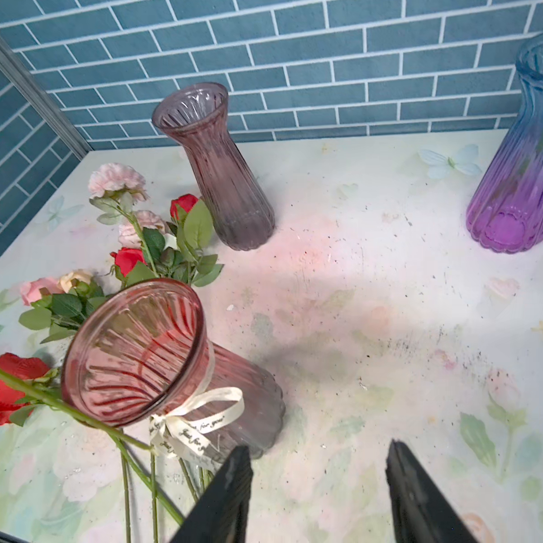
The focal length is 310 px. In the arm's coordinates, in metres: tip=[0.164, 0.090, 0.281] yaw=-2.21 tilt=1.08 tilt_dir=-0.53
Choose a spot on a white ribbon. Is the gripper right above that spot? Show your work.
White ribbon: pixel (188, 431)
Where the gripper would land: (364, 495)
Error right in the image ≈ -0.107 m
Error up in the image ≈ 0.030 m
Image right, in the arm's axes = (cos(yaw), sin(yaw)) = (cos(-2.21), sin(-2.21)) = (-0.597, -0.803)
Image up, in the arm's axes = (-sin(yaw), cos(yaw)) = (0.803, -0.597)
Move = error right * image right + error up * image up = -0.107 * (-0.597, -0.803) + 0.030 * (0.803, -0.597) = (0.088, 0.068) m
Target = tip + move = (0.164, 0.090) + (0.088, 0.068) = (0.252, 0.158) m
Distance to move = sqrt(0.088^2 + 0.068^2) = 0.111 m
Lined up (within 0.02 m)? 0.111 >= 0.02, so no
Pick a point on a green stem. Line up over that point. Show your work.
Green stem: pixel (85, 417)
Where the gripper would land: (364, 495)
Error right in the image ≈ -0.153 m
Error up in the image ≈ 0.032 m
Image right, in the arm's axes = (cos(yaw), sin(yaw)) = (cos(-2.21), sin(-2.21)) = (-0.597, -0.803)
Image up, in the arm's axes = (-sin(yaw), cos(yaw)) = (0.803, -0.597)
Move = error right * image right + error up * image up = -0.153 * (-0.597, -0.803) + 0.032 * (0.803, -0.597) = (0.117, 0.104) m
Target = tip + move = (0.164, 0.090) + (0.117, 0.104) = (0.281, 0.194) m
Distance to move = sqrt(0.117^2 + 0.104^2) = 0.157 m
Lined up to begin with (within 0.02 m)? 0.157 >= 0.02, so no
